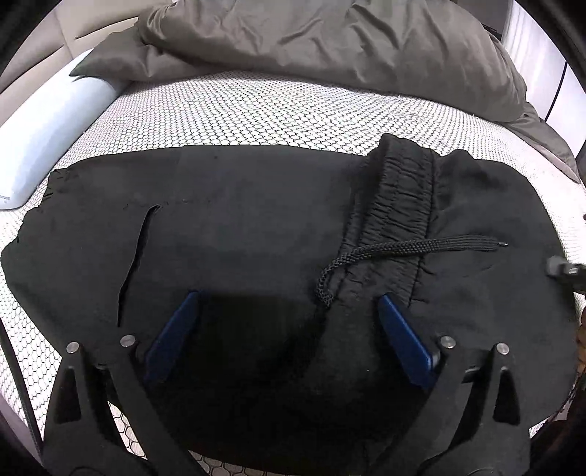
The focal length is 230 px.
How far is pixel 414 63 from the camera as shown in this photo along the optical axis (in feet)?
0.88

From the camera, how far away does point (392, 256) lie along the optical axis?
0.14m

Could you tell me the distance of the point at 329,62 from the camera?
294mm

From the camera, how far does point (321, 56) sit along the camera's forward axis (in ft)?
0.95

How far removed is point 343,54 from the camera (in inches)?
11.23
